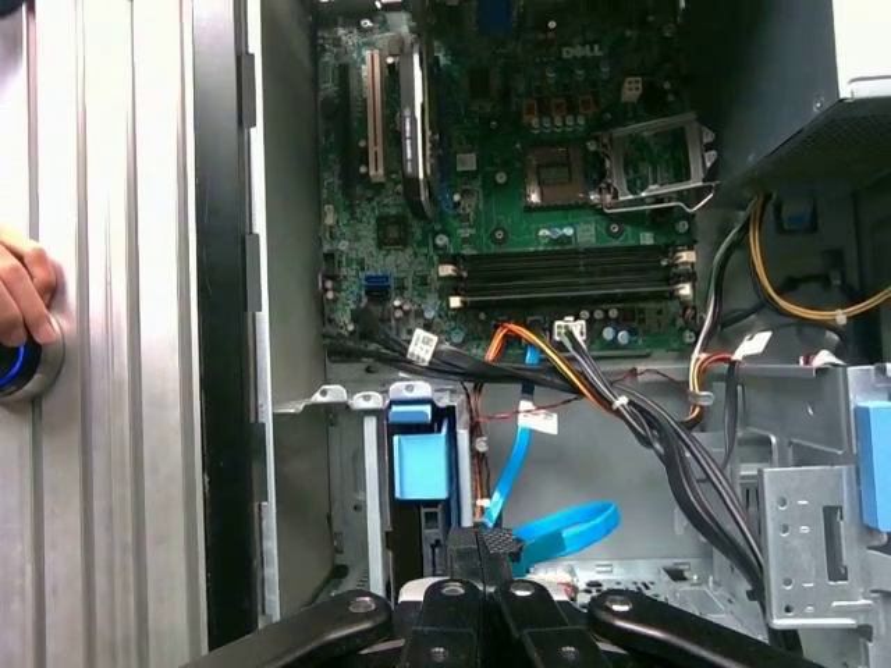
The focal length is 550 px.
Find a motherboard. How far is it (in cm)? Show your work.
Pixel: (515, 152)
Edge pixels: (322, 178), (703, 178)
Size in pixels = 703 - 322 = 381 px
Real size ≈ 24.4 cm
Depth = focal length * real size / size in pixels = 550 * 24.4 / 381 = 35.2 cm
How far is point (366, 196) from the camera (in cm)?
37.2
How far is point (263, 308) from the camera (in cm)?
22.3
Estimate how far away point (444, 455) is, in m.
0.226
